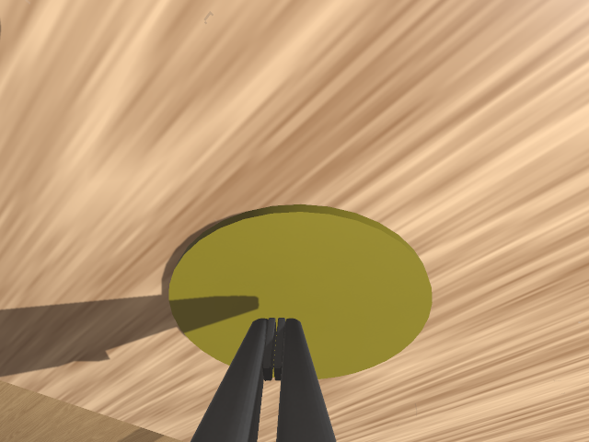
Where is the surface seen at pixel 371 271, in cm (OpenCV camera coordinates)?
(2.7, 1.7, 11.2)

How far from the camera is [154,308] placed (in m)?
0.136

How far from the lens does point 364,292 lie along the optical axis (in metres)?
0.119

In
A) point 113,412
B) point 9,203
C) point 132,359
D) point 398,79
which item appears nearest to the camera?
point 398,79

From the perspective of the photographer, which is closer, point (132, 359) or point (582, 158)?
point (582, 158)

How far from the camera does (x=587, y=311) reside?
127 millimetres

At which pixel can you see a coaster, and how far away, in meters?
[306, 279], 0.116 meters

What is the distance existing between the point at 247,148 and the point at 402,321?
0.298 feet

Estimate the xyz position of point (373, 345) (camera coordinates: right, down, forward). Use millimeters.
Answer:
(34, 54, 140)

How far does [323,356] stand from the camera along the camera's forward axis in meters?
0.146

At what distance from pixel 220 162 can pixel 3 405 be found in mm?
2782

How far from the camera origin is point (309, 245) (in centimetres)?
10.6

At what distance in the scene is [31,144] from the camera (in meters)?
0.094

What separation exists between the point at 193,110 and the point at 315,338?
10.0cm

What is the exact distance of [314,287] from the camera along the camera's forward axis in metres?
0.118

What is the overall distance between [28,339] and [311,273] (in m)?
0.134

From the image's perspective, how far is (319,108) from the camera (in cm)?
8.3

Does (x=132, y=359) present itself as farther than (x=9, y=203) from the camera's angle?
Yes
